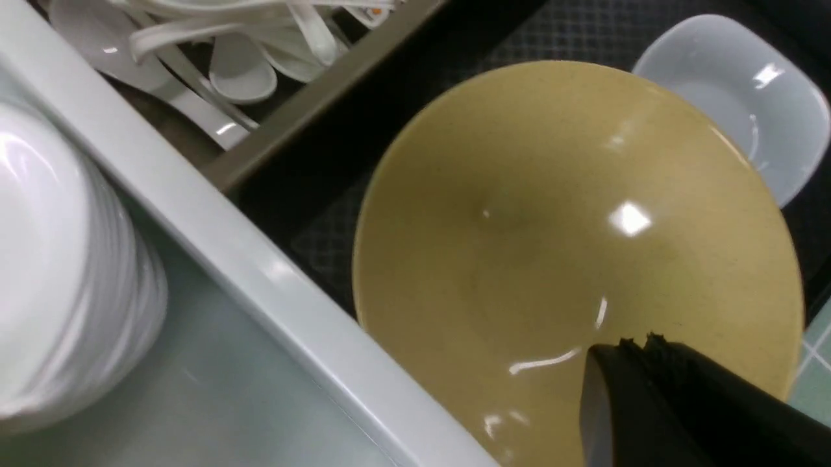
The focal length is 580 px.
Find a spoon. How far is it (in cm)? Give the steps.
Location: (241, 73)
Edges: (214, 87), (261, 53)
Apparent size = √((261 − 214)² + (87 − 53)²) = 58 px
Actual size ≈ 3.7 cm
Distance from the camera = focal length × actual size / apparent size = 580 × 3.7 / 58 = 37.0 cm
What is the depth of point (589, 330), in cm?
35.6
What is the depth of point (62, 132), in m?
0.239
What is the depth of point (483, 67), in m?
0.400
